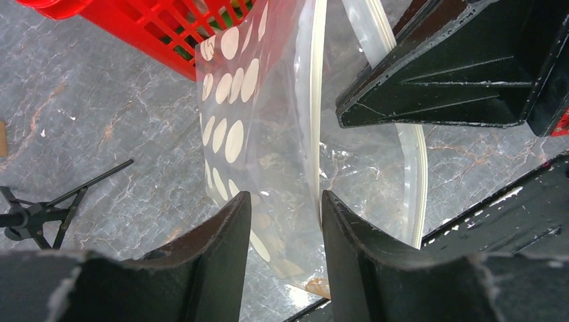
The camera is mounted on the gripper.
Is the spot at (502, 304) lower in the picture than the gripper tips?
Yes

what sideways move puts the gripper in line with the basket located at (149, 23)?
Left by 11.4cm

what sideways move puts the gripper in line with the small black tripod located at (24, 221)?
Left by 28.8cm

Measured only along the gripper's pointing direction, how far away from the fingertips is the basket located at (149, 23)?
16.3cm

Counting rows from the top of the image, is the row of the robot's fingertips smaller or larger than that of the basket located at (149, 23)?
Larger

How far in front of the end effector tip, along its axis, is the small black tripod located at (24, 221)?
7.2cm

